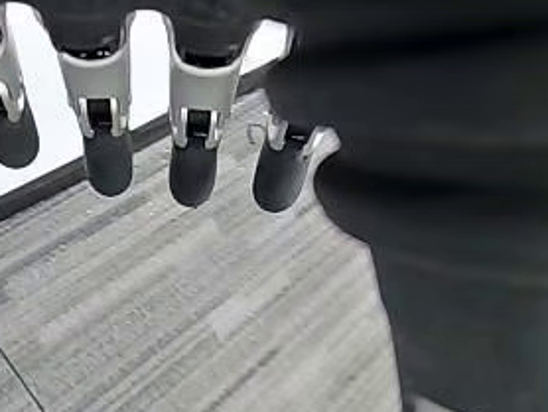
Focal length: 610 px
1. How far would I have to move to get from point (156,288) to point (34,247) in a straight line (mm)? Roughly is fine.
146 mm.
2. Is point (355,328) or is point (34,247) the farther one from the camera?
Point (355,328).
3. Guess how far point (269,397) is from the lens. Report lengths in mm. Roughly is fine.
729 mm.
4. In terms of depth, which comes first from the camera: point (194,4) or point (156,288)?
Point (194,4).
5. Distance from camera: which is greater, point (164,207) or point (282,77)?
Point (164,207).
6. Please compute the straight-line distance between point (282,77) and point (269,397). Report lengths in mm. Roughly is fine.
706 mm.
